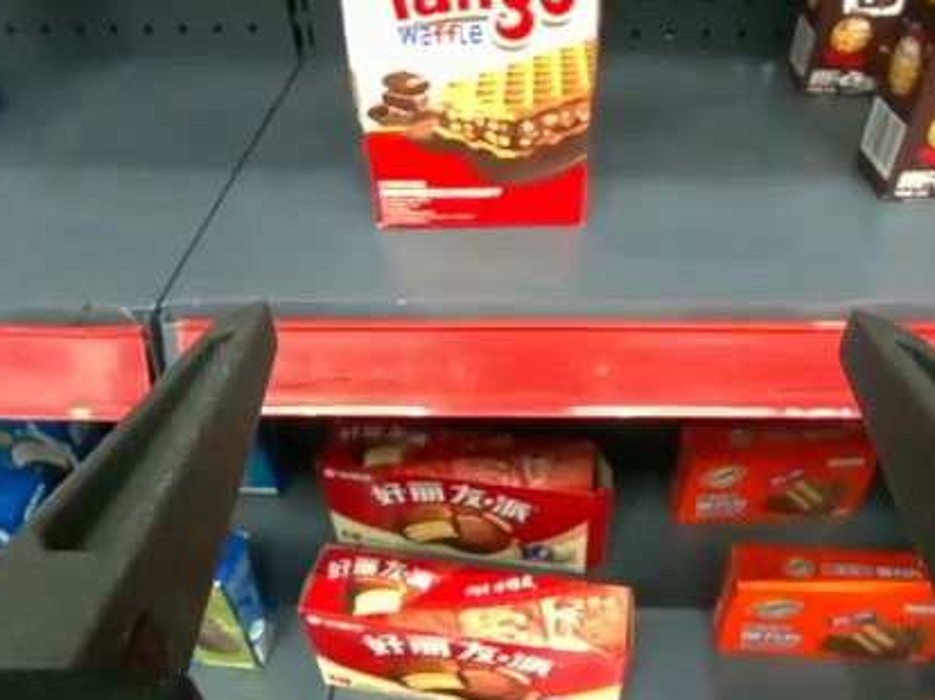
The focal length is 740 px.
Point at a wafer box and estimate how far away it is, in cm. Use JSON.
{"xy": [477, 82], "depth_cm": 29.8}
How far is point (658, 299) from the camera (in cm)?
29.8
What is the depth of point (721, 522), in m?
0.699
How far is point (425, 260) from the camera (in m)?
0.322
